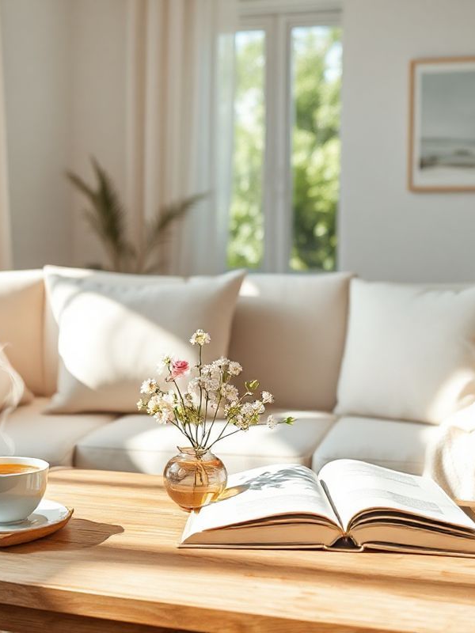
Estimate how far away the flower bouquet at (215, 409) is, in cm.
149.6
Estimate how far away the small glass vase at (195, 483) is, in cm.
147.9
